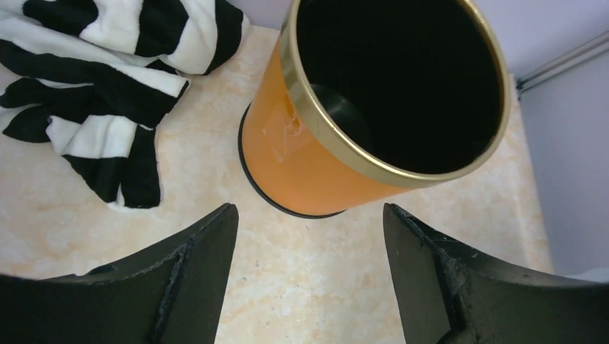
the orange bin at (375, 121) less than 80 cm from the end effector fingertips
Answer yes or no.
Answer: yes
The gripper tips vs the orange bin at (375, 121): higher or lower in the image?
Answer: lower
